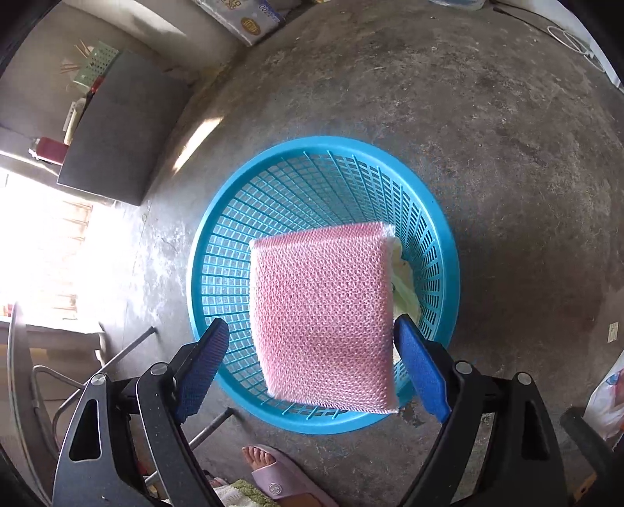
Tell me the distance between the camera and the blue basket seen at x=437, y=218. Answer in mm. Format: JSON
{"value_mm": 135}

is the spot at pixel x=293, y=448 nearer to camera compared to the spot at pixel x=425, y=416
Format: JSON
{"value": false}

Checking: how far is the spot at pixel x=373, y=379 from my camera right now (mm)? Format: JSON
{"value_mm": 105}

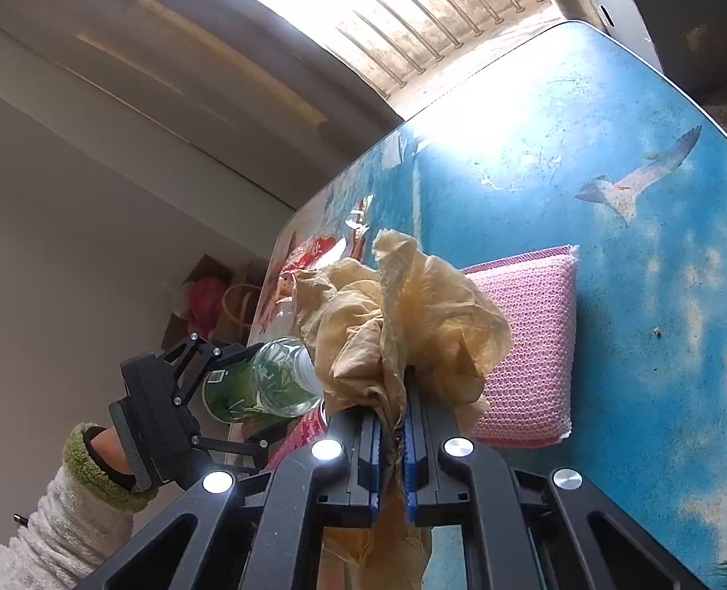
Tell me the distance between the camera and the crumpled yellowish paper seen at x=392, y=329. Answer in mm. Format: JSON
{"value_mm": 95}

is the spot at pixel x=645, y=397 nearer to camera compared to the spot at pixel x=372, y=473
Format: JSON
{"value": false}

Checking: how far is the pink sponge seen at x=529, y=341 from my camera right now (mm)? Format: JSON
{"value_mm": 148}

